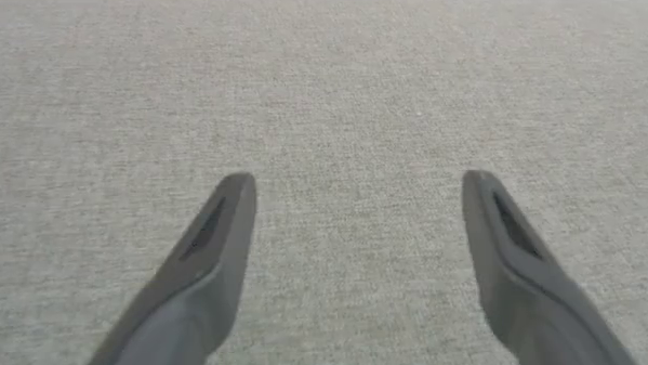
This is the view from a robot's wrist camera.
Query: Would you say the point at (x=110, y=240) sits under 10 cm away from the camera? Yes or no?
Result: no
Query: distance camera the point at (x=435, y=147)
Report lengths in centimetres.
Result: Roughly 19.0 cm from the viewpoint.
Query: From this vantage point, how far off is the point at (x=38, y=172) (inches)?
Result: Close to 6.6 in.
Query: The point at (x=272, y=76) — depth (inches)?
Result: Looks like 8.6 in.
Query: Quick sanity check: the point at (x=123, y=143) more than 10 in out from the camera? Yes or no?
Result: no
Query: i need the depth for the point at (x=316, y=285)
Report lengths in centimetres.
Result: It's 14.4 cm away.
